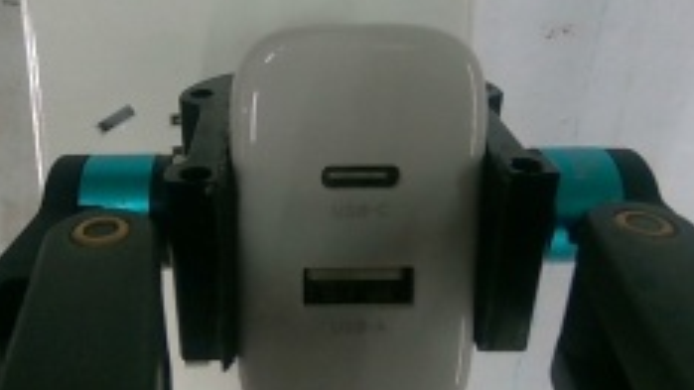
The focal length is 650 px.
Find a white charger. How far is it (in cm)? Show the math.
Position in the image: (358, 114)
Edge pixels: (239, 229), (475, 229)
Size in the image = 475 − 239 = 236 px
True size ≈ 3.2 cm
Depth = focal length × true size / size in the image = 650 × 3.2 / 236 = 8.8 cm
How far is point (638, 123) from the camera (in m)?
0.161
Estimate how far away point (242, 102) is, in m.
0.088
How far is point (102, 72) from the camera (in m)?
0.123
